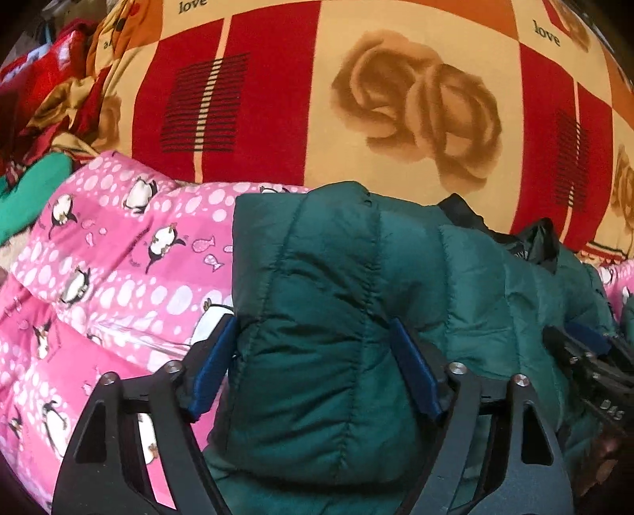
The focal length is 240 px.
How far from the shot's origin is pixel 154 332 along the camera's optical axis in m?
0.140

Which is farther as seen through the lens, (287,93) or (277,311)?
(287,93)

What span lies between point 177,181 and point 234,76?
156 mm

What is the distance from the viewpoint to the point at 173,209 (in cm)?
22.4

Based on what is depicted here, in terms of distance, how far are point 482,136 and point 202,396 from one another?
0.324 metres

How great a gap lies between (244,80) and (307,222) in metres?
0.226

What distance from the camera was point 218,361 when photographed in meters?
0.084

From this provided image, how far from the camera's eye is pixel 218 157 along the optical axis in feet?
0.850

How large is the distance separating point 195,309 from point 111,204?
0.683 ft

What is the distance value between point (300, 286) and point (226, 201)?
0.511ft

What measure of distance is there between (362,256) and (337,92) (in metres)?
0.195

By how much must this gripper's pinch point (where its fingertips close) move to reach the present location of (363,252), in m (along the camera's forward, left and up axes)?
(0.004, -0.028, 0.039)

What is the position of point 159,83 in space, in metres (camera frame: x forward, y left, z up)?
(0.232, 0.226, 0.258)

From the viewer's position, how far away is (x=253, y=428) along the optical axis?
0.079m

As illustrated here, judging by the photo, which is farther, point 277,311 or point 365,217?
point 365,217

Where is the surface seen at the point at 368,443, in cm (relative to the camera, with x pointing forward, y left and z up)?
(7.5, -2.2, -7.3)

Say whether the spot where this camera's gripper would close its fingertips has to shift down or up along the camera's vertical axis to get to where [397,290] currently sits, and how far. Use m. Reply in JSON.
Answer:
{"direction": "up", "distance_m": 0.019}

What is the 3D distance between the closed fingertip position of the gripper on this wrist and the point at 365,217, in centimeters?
7.5

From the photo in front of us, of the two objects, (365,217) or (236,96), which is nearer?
(365,217)

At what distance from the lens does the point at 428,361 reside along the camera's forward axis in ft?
0.251

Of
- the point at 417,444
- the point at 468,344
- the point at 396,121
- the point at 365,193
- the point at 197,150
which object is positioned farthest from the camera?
the point at 197,150

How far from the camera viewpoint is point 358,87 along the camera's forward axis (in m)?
0.209

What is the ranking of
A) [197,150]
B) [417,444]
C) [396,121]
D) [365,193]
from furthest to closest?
[197,150]
[396,121]
[365,193]
[417,444]

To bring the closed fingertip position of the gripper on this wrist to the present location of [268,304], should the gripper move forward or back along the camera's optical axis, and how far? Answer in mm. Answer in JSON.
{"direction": "back", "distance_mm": 23}

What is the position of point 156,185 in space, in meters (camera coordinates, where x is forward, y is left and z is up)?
(0.251, 0.198, 0.093)

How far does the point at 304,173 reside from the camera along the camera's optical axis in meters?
0.254

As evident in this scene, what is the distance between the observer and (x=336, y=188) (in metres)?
0.189
